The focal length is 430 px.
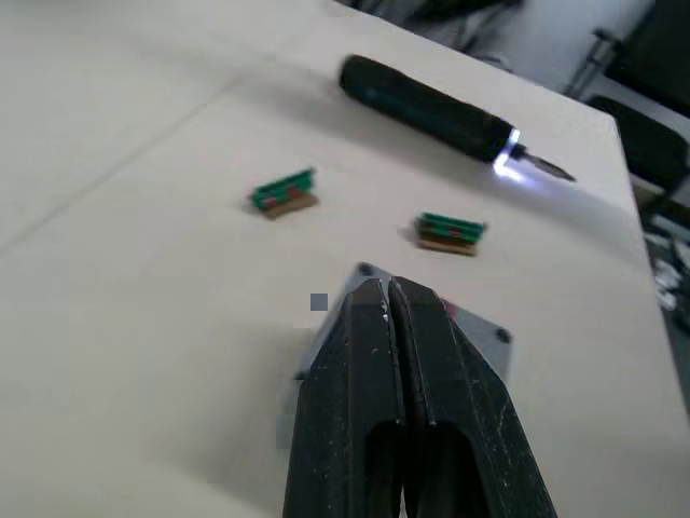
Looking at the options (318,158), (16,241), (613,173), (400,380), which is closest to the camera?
(400,380)

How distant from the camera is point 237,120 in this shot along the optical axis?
1.124 feet

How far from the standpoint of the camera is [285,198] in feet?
0.894

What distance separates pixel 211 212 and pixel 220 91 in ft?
0.546

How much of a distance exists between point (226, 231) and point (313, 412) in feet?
0.661

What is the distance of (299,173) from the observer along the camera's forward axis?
0.284 meters

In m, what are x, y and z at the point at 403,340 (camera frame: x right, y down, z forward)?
(0.010, 0.014, 0.071)

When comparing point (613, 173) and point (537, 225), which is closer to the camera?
point (537, 225)

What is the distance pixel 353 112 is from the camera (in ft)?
1.288

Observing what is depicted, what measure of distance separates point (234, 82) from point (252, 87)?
0.017 m

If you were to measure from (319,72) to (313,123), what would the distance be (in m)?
0.107

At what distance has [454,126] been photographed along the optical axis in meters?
0.373

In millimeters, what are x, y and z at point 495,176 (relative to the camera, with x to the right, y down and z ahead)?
(129, -71, 369)

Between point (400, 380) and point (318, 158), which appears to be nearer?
point (400, 380)

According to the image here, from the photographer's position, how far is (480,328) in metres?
0.223

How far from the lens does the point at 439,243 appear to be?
28.0 centimetres

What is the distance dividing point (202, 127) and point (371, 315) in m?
0.294

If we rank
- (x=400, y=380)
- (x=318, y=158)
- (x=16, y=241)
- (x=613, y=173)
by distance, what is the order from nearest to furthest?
(x=400, y=380) < (x=16, y=241) < (x=318, y=158) < (x=613, y=173)

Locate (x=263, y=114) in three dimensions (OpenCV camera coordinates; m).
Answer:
(-0.070, -0.120, 0.357)

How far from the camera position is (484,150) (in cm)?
37.3

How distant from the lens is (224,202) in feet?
0.873

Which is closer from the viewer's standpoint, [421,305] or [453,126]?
[421,305]

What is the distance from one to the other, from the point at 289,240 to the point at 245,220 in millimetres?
30
